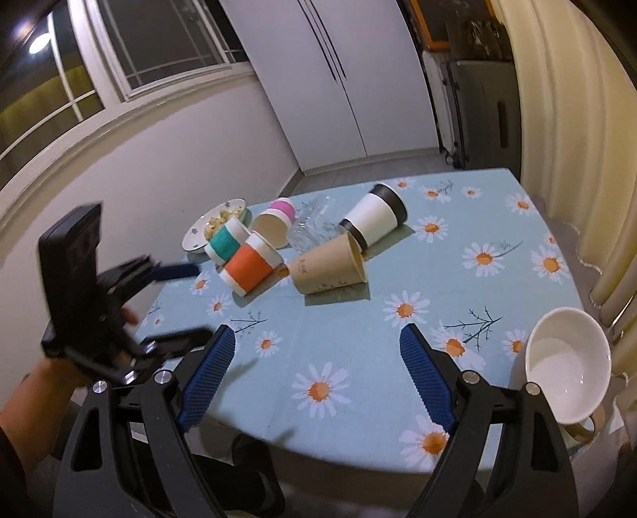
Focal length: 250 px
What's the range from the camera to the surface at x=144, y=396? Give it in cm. Around 5.8 cm.
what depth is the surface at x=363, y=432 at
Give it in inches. I'd estimate 7.4 in.
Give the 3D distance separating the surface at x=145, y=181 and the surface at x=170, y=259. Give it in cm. Around 31.3 cm.
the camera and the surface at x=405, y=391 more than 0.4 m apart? Nope.
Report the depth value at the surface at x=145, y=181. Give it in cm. Approximately 70.1 cm.
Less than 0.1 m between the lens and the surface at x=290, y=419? Nope.
